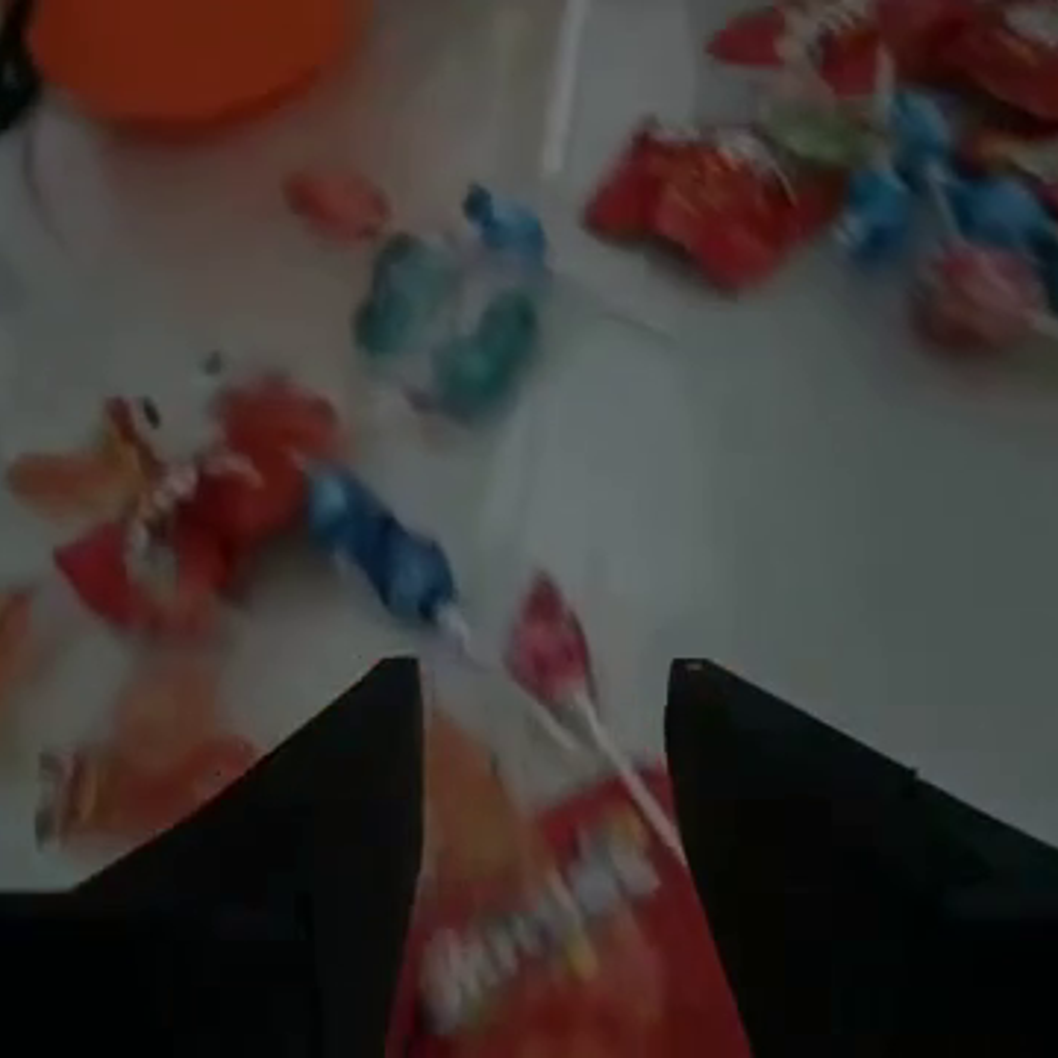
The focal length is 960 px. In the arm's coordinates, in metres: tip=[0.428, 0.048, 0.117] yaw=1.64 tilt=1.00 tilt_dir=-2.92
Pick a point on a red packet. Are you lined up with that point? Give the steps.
Red packet: pixel (545, 927)
Spot straight below the gripper: (643, 927)
Offset right in the picture ≈ -0.021 m
Offset up in the picture ≈ 0.002 m
Picture right, in the arm's axes = (cos(yaw), sin(yaw)) = (cos(1.64), sin(1.64)) = (-0.069, 0.998)
Picture up, in the arm's axes = (-sin(yaw), cos(yaw)) = (-0.998, -0.069)
Move = offset right · picture right + offset up · picture up = -0.021 · (-0.069, 0.998) + 0.002 · (-0.998, -0.069) = (-0.001, -0.021) m
Target = tip + move = (0.428, 0.048) + (-0.001, -0.021) = (0.427, 0.027) m
Distance to move = √((-0.001)² + (-0.021)²) = 0.021 m
Lined up (within 0.02 m)? 0.021 ≥ 0.02, so no
